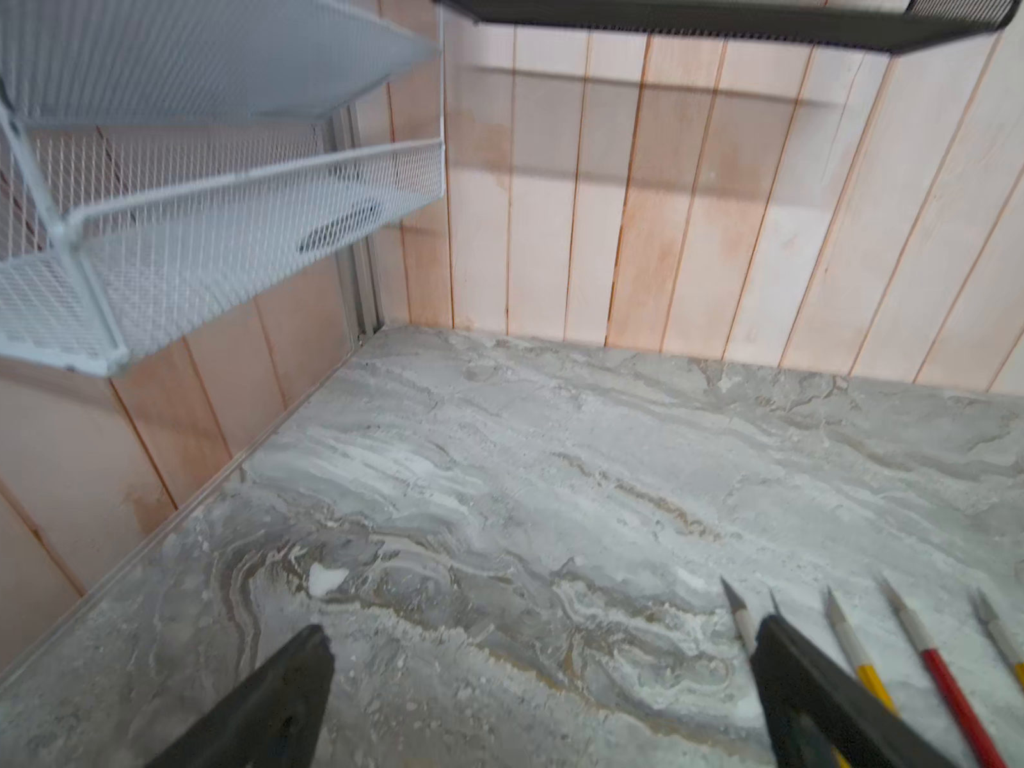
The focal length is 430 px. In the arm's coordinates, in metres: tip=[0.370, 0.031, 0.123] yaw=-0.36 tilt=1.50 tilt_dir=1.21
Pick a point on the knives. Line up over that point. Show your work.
Knives: at (937, 664)
Going straight down, the gripper lands: below the picture
Offset right in the picture ≈ 0.201 m
Offset up in the picture ≈ 0.061 m
Picture right, in the arm's axes = (cos(yaw), sin(yaw)) = (cos(-0.36), sin(-0.36)) = (0.936, -0.352)
Picture up, in the arm's axes = (-sin(yaw), cos(yaw)) = (0.352, 0.936)
Move = offset right × picture right + offset up × picture up = 0.201 × (0.936, -0.352) + 0.061 × (0.352, 0.936) = (0.210, -0.014) m
Target = tip + move = (0.370, 0.031) + (0.210, -0.014) = (0.580, 0.017) m
Distance to move = √(0.210² + (-0.014)²) = 0.210 m
Lined up already (within 0.02 m)? 0.210 ≥ 0.02, so no
